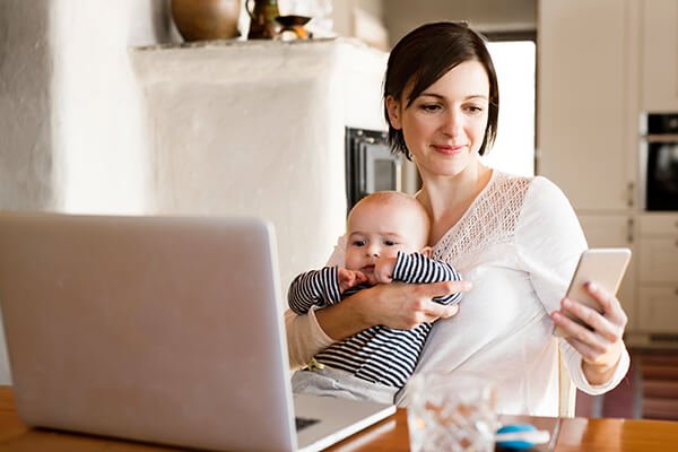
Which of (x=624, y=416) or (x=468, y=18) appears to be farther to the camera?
(x=468, y=18)

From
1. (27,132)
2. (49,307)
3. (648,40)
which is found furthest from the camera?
(648,40)

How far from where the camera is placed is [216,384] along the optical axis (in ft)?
3.29

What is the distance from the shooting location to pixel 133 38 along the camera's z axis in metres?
3.02

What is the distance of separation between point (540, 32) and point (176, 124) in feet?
9.98

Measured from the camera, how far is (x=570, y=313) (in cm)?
118

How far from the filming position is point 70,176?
273 cm

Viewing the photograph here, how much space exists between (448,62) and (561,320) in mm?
597

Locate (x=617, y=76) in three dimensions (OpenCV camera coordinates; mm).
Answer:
(1662, -893, 5316)

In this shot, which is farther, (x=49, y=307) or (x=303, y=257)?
(x=303, y=257)

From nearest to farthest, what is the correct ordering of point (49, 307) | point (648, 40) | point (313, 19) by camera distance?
point (49, 307)
point (313, 19)
point (648, 40)

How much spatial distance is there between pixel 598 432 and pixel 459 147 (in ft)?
2.09

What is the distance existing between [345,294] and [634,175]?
4137 millimetres

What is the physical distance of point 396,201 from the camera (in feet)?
5.36

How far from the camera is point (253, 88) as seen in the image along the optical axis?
9.93 ft

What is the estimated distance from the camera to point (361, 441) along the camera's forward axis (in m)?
1.11

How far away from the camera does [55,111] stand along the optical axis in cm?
267

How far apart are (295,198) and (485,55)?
143 centimetres

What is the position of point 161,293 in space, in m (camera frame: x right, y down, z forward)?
(-0.20, 0.08, 1.00)

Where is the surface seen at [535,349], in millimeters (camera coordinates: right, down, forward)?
(332, 210, 1511)

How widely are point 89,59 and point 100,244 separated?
193 cm

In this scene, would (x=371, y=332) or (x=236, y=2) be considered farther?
(x=236, y=2)

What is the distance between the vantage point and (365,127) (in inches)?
129
